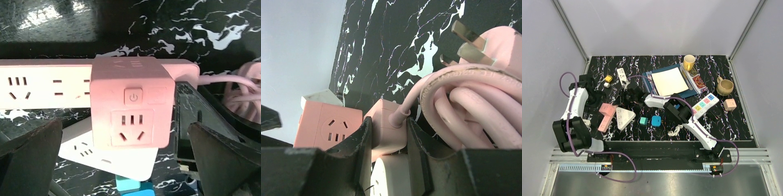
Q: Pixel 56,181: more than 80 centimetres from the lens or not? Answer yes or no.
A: No.
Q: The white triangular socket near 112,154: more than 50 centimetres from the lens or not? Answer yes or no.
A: No.
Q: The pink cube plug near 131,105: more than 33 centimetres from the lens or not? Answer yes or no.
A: No.
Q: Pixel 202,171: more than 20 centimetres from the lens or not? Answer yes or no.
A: No.
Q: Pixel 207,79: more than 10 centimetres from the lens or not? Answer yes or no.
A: Yes.
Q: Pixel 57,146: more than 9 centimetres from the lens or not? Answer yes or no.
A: Yes.
